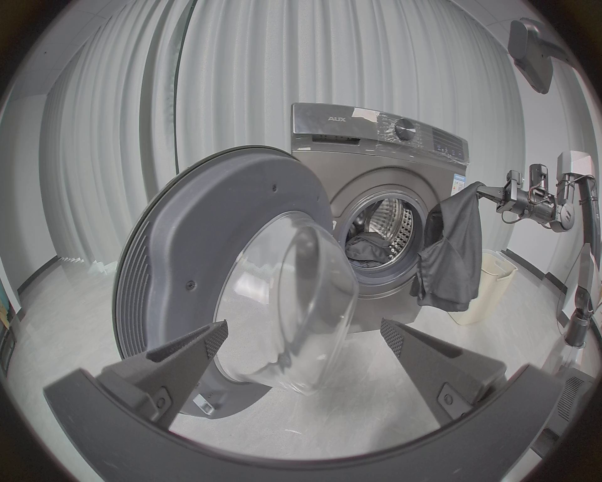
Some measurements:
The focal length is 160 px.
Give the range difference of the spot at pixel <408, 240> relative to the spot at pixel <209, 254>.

About 425 mm further away.

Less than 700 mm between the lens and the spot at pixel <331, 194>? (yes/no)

yes

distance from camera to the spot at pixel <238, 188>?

134 mm or so.

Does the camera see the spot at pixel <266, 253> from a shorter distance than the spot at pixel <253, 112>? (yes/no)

yes

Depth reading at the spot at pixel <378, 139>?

343 mm.

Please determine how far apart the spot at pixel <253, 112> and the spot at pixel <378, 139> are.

roughly 736 mm

